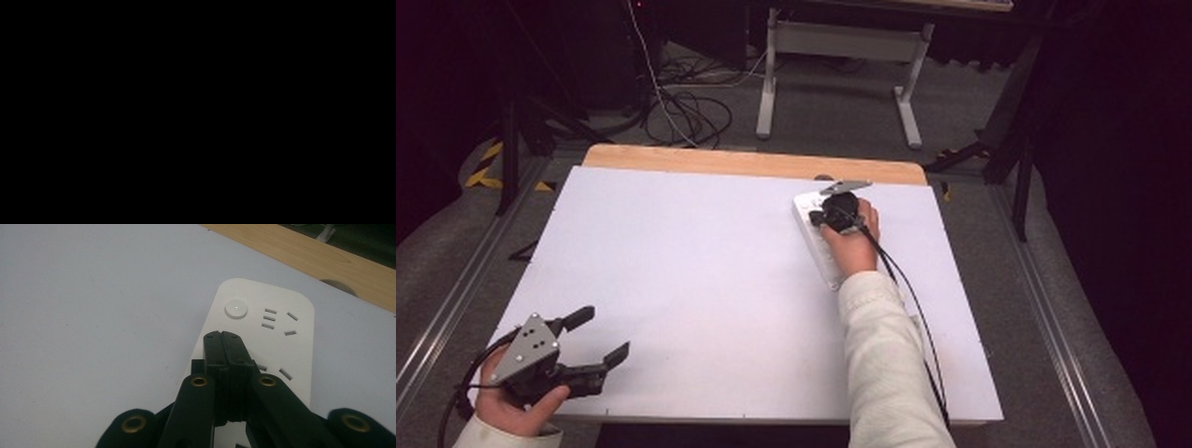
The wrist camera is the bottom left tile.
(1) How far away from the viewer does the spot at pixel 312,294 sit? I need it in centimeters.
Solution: 18.4
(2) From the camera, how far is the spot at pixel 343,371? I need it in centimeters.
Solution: 14.7
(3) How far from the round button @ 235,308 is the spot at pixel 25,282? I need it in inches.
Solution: 7.8
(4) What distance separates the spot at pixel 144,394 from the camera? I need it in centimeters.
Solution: 13.6
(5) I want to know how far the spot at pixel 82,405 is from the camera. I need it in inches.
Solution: 5.2
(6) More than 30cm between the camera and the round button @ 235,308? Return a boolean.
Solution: False
